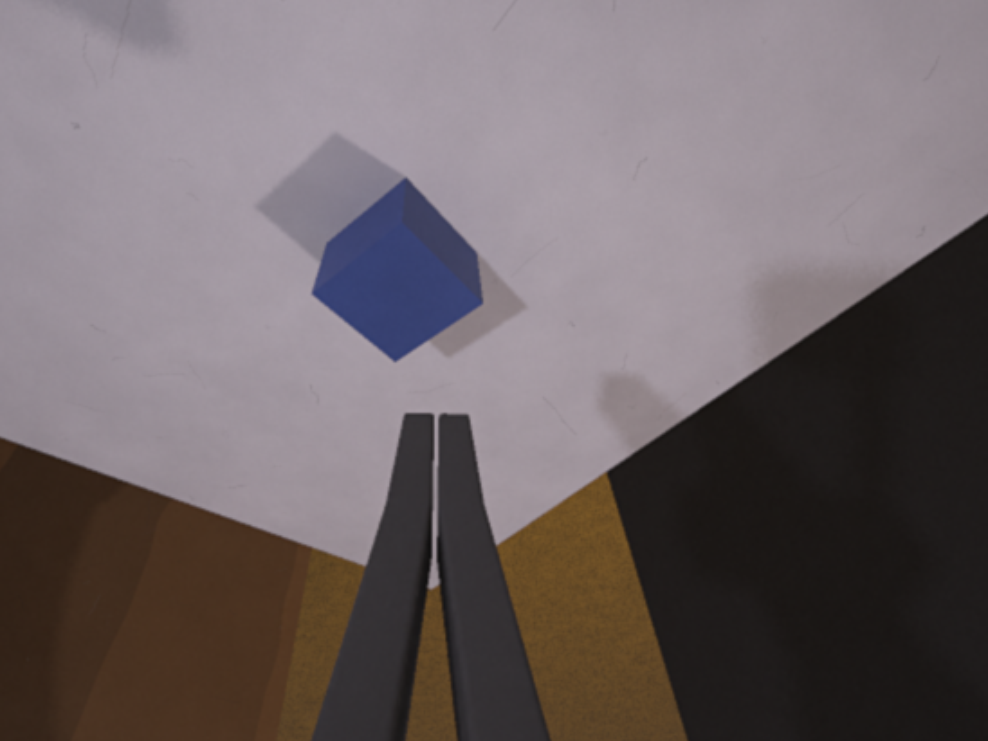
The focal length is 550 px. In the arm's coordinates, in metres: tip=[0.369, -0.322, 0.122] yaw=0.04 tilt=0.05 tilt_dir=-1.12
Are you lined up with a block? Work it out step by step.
Block: at (399, 273)
Spot straight below the gripper: (434, 195)
Offset right in the image ≈ -0.013 m
Offset up in the image ≈ -0.014 m
Image right, in the arm's axes = (cos(yaw), sin(yaw)) = (cos(0.04), sin(0.04)) = (0.999, 0.040)
Image up, in the arm's axes = (-sin(yaw), cos(yaw)) = (-0.040, 0.999)
Move = offset right * image right + offset up * image up = -0.013 * (0.999, 0.040) + (-0.014) * (-0.040, 0.999) = (-0.012, -0.015) m
Goal = tip + move = (0.369, -0.322) + (-0.012, -0.015) = (0.357, -0.337) m
Distance to move = sqrt((-0.012)^2 + (-0.015)^2) = 0.019 m
Lined up (within 0.02 m)? 0.019 < 0.02, so yes
